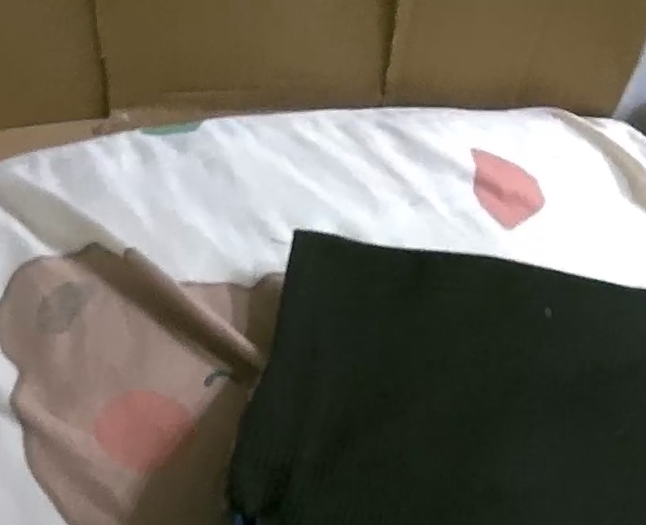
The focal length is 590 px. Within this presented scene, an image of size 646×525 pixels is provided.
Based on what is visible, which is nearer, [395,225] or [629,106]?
[395,225]

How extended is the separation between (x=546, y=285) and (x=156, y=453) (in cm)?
20.2

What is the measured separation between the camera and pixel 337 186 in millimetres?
360

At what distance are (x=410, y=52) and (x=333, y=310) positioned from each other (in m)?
0.281

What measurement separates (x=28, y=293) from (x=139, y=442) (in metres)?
0.102

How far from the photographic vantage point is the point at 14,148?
38.8cm

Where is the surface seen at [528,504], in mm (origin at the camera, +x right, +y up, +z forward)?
(79, -85, 194)

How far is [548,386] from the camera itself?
0.769ft

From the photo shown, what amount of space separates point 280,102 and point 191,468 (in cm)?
32.0

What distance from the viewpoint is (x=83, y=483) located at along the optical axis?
0.195 meters

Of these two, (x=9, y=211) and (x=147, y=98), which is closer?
(x=9, y=211)

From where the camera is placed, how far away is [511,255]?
13.42 inches

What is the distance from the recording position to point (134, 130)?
1.228 feet

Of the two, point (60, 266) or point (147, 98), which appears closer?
point (60, 266)

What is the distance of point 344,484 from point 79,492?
100 mm

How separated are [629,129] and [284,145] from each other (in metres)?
0.309

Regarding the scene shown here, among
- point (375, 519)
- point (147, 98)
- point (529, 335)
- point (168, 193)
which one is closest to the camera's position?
point (375, 519)

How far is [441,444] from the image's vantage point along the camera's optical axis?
0.202 meters

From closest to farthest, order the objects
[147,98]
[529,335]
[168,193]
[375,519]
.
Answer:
[375,519], [529,335], [168,193], [147,98]

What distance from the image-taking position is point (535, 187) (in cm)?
39.6

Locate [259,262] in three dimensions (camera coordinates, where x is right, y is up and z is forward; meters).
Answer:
(-0.032, 0.000, 0.299)

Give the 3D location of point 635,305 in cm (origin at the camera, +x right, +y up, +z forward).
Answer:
(17.3, -1.5, 29.0)

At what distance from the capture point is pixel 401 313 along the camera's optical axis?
9.61 inches
